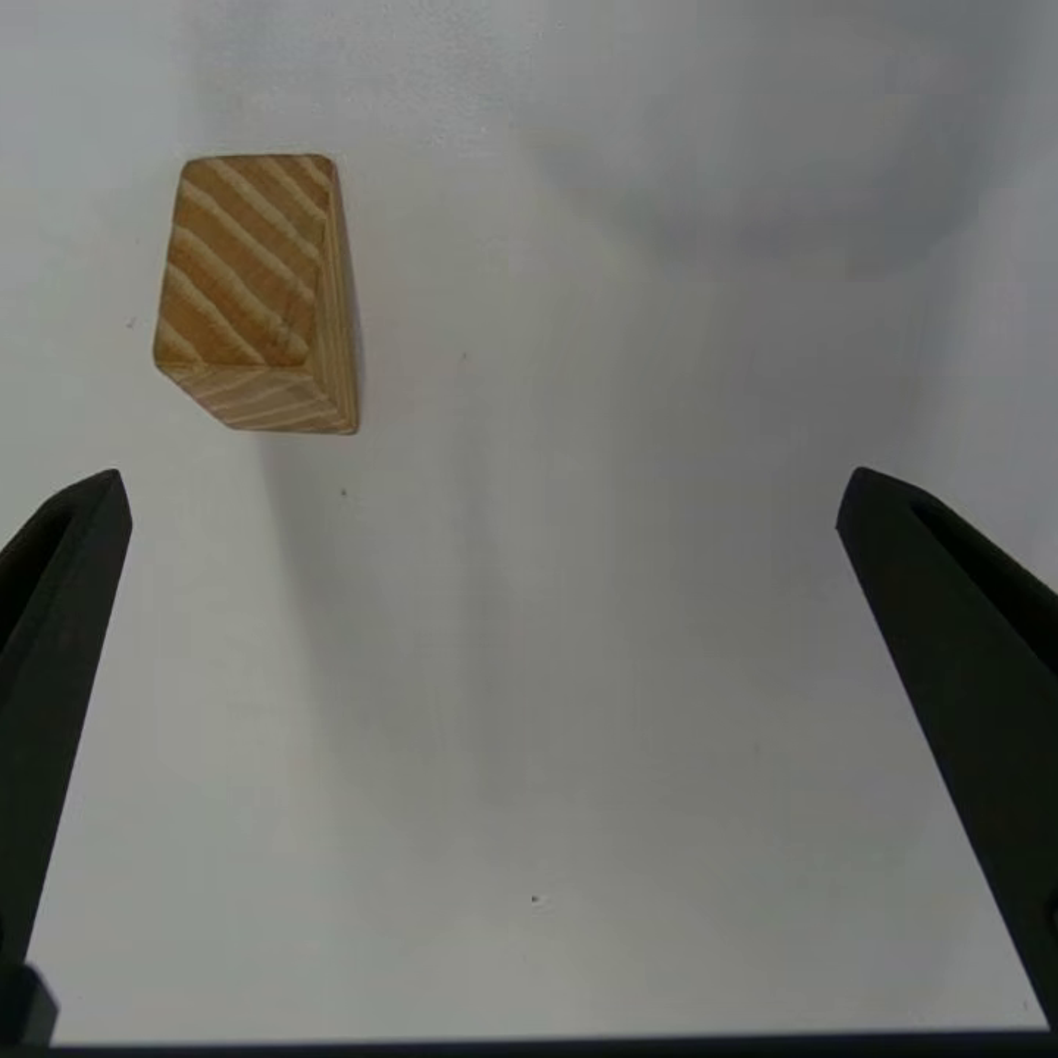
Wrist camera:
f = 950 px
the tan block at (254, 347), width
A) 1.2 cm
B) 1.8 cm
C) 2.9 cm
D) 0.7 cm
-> C
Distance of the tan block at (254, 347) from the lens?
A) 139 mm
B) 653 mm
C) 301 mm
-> A
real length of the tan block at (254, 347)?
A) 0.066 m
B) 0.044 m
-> B
